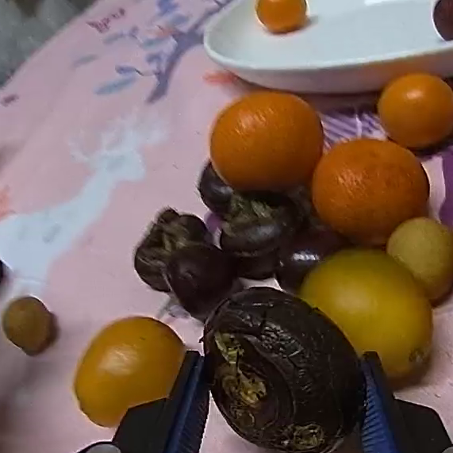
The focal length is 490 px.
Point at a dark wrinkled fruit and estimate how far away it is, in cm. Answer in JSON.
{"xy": [286, 383], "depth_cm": 10.1}
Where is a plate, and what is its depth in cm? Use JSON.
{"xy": [370, 4], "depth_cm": 36.0}
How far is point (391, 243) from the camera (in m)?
0.160
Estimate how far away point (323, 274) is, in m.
0.141
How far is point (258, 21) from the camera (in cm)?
36.9
